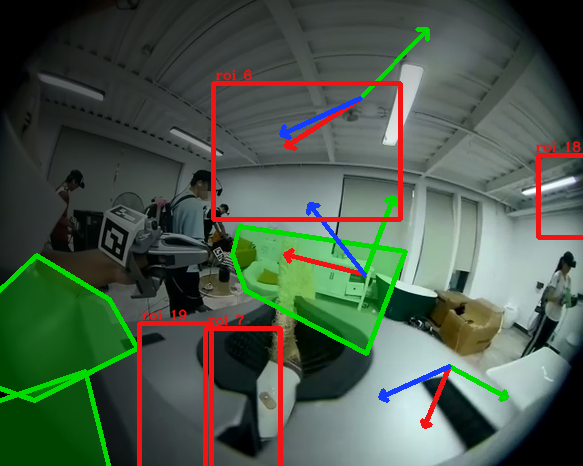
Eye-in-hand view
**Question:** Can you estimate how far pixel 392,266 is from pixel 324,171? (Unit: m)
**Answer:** ~2.56 m.

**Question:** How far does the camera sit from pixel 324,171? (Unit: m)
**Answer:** ~2.93 m.

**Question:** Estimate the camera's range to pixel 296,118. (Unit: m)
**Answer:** ~1.78 m.

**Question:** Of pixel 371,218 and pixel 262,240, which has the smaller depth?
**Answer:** Pixel 371,218.

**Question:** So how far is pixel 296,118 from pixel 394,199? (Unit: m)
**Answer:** ~2.48 m.

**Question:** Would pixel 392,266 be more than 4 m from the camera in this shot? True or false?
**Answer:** False.

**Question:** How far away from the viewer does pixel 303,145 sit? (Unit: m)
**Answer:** ~2.58 m.

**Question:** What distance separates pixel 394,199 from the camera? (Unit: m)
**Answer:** ~2.49 m.

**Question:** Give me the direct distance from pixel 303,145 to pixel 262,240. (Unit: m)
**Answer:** ~2.32 m.

